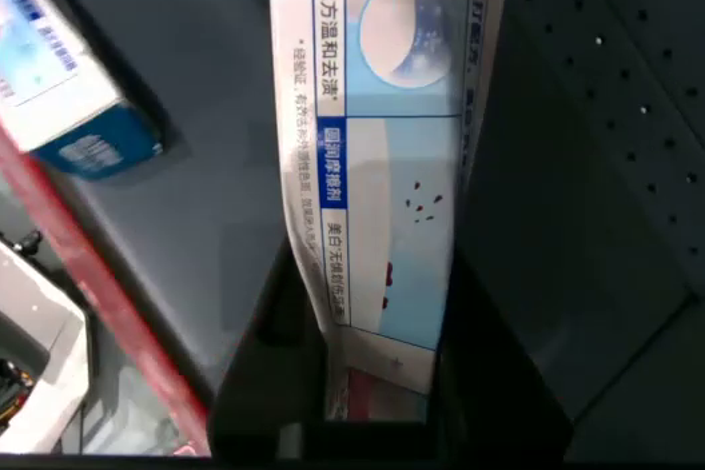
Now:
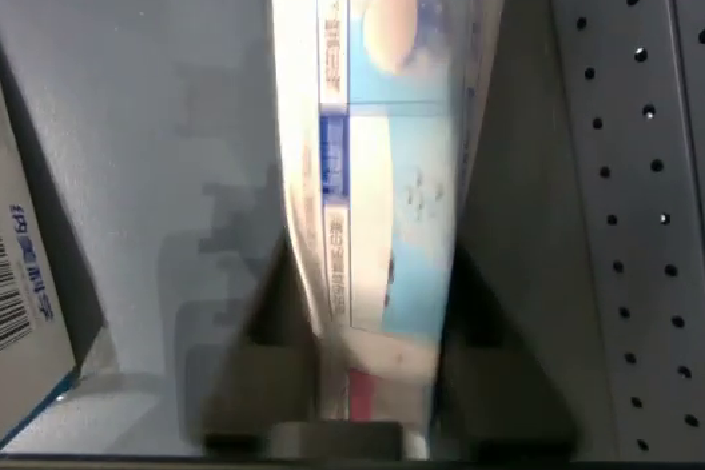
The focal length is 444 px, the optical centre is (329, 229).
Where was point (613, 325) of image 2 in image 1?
[544, 37]
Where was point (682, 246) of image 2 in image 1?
out of view
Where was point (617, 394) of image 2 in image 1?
[574, 91]
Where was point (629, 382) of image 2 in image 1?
[576, 74]
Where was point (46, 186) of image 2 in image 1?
[110, 44]
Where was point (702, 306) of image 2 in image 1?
out of view
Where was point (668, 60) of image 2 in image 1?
out of view
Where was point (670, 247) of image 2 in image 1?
out of view
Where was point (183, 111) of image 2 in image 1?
out of view
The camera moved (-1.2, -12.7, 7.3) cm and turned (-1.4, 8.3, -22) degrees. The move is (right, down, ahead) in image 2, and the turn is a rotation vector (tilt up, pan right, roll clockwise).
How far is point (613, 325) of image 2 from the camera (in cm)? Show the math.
In image 1: (544, 37)
Lens distortion: small
With the camera's turn undone = (544, 37) rotated by (1.4, -8.3, 22) degrees = (526, 115)
Parallax in y = 115 - 325 = -210 px
Pixels from centre = 115 - 229 = -114 px
Depth = (focal length * move down - pixels from centre * move ahead) / parallax = (444 * (-12.7) - (-114) * 7.3) / (-210) = (-5638.8 - (-832.2)) / (-210) = -4806.6 / (-210) = 22.9 cm
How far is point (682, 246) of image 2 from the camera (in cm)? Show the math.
In image 1: out of view, so can't triangulate
Estimated depth ≈ 19.7 cm
